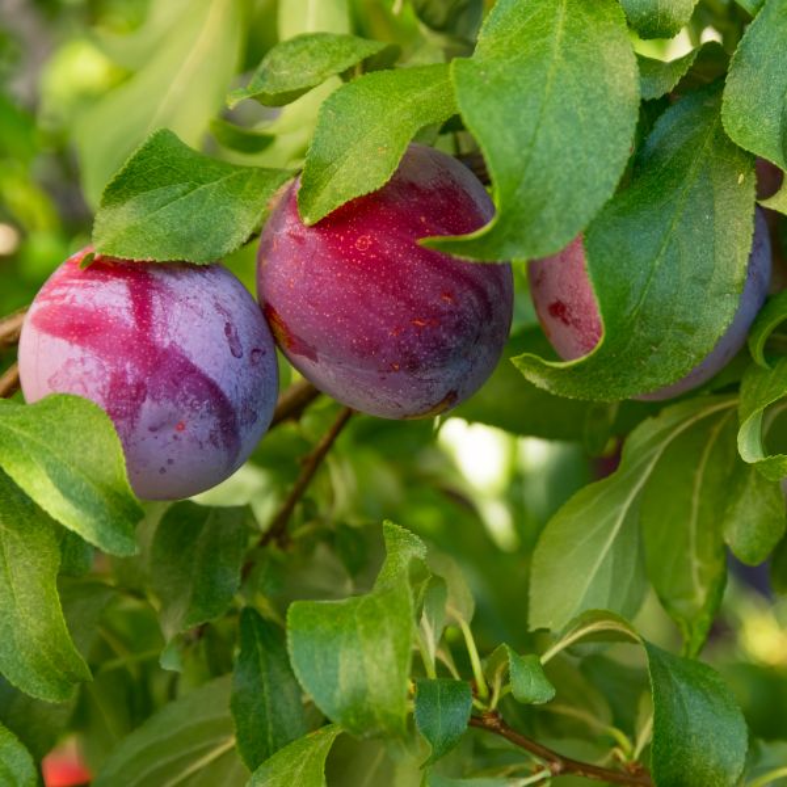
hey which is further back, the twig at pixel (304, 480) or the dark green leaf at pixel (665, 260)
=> the twig
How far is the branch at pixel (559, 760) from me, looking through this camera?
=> 38.2 cm
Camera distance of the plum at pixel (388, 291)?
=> 36.1 cm
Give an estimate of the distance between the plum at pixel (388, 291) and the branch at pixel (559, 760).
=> 10.1 cm
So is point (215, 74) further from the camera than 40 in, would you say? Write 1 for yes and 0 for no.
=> 0
